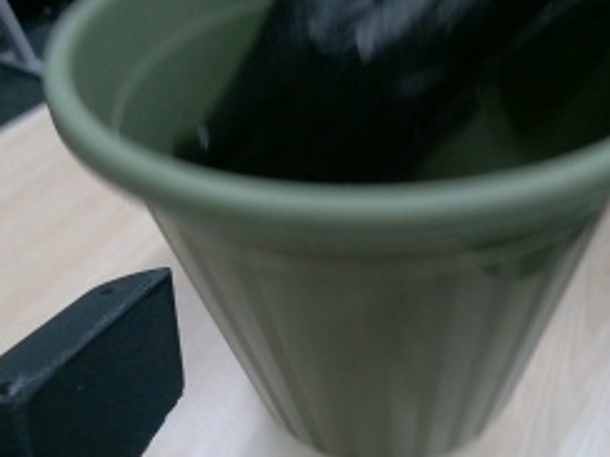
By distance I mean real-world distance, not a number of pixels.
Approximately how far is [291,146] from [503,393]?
0.151 metres

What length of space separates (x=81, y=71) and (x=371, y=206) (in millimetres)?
122

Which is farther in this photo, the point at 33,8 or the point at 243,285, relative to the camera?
the point at 33,8

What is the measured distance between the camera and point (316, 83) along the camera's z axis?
0.184m

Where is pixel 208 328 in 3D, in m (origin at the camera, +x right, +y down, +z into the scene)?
(-0.058, 0.063, 0.347)

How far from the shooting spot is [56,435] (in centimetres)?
6.2

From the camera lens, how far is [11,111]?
1.893 metres

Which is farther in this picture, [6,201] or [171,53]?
[6,201]

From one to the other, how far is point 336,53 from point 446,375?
0.397 feet

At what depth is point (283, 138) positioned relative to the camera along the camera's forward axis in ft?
0.637

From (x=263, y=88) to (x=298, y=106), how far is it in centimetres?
1.5

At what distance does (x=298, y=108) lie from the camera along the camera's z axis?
189 mm

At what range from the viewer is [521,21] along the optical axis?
176 mm

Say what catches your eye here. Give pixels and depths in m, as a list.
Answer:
- ribbed outer wall [383,315]: 0.163 m

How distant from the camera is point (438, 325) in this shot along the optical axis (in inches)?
6.62

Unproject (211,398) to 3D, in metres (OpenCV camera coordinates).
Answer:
(-0.051, 0.096, 0.312)

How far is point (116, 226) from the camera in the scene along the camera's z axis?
429 mm

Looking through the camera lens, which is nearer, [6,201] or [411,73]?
[411,73]
